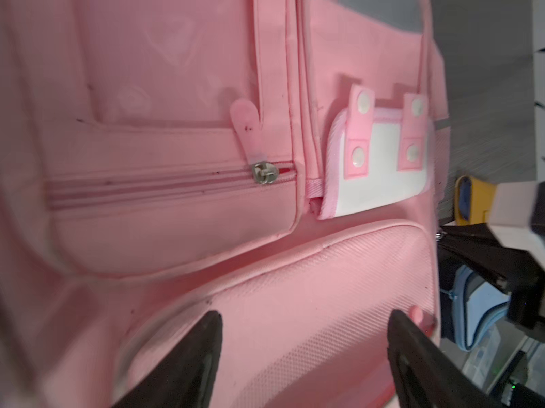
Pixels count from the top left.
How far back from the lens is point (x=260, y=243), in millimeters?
127 mm
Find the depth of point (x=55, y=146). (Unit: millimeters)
93 mm
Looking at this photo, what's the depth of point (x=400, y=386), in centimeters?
8.0 cm
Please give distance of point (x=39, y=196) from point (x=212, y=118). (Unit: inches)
2.7 in
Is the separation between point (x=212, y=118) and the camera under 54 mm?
no
